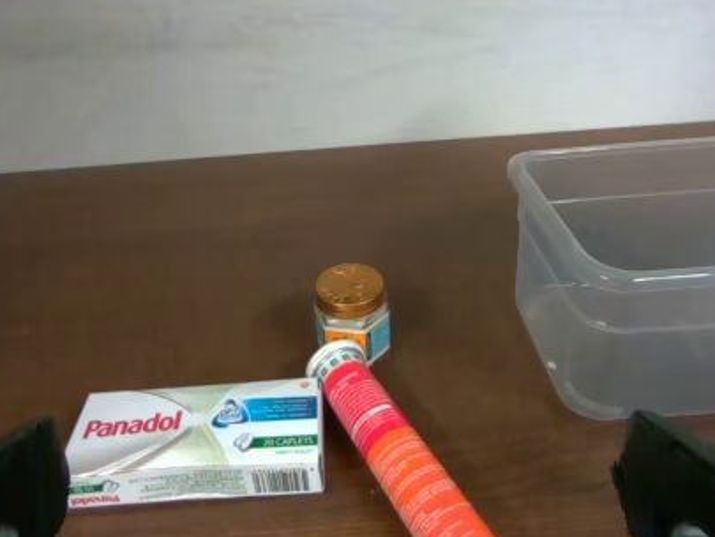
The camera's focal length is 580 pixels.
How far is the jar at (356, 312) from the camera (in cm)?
32.9
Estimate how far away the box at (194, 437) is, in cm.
28.2
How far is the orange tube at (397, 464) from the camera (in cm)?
25.9
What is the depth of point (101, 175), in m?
0.604
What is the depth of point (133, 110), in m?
0.599
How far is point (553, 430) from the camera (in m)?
0.293
